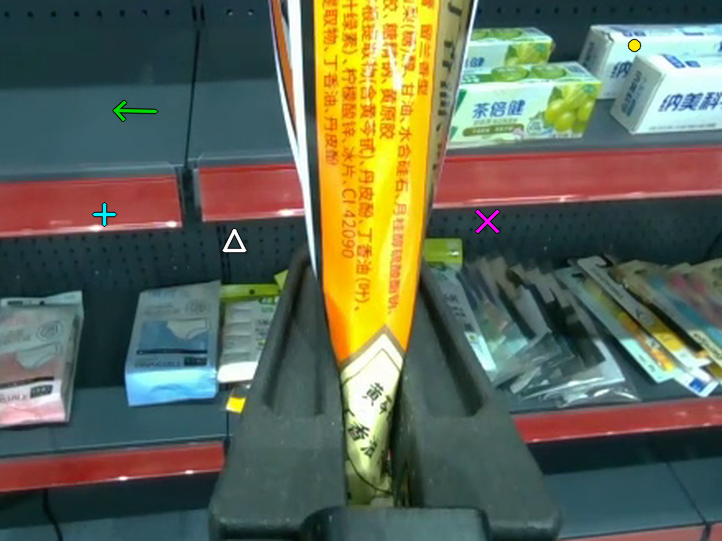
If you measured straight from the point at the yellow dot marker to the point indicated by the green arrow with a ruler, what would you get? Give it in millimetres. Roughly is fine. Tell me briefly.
Approximately 455 millimeters.
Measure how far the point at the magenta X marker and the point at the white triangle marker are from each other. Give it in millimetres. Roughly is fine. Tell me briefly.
Approximately 413 millimeters.
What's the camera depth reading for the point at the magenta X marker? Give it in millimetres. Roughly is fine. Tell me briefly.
912 millimeters or so.
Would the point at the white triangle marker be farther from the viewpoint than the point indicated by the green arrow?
Yes
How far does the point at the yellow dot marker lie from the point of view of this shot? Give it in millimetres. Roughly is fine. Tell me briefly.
Maybe 504 millimeters.
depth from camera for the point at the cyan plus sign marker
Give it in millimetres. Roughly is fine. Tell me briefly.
392 millimeters or so.
